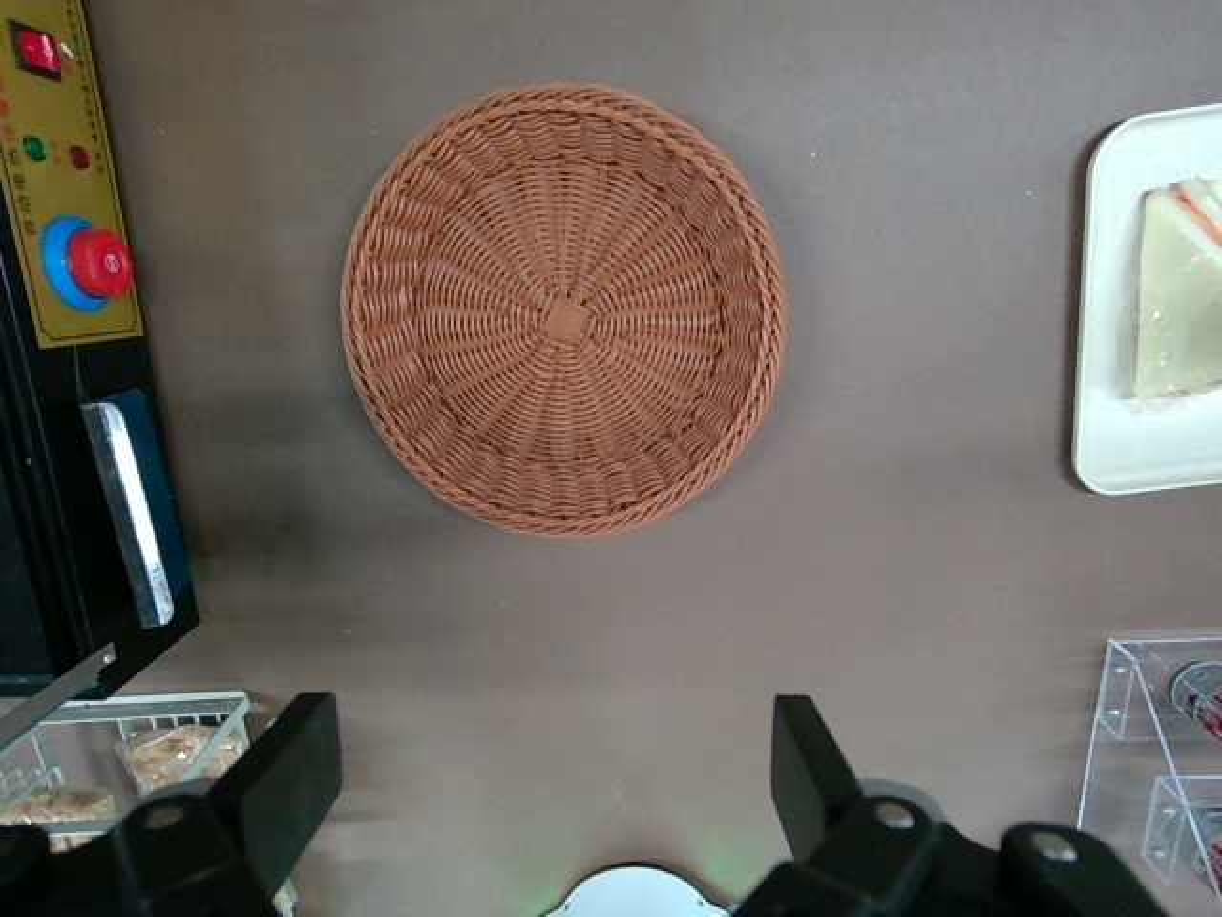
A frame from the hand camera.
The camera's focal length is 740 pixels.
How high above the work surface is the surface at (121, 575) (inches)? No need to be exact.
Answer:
4
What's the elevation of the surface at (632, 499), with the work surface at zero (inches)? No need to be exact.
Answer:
2
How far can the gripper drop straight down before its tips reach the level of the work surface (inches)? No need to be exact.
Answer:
16
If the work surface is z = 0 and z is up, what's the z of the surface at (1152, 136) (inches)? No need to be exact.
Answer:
0
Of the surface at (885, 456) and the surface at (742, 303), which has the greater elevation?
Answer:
surface at (742, 303)
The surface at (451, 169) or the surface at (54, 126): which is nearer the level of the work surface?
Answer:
surface at (451, 169)
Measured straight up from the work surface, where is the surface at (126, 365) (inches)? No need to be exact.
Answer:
2
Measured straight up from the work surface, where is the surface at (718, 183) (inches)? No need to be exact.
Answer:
2
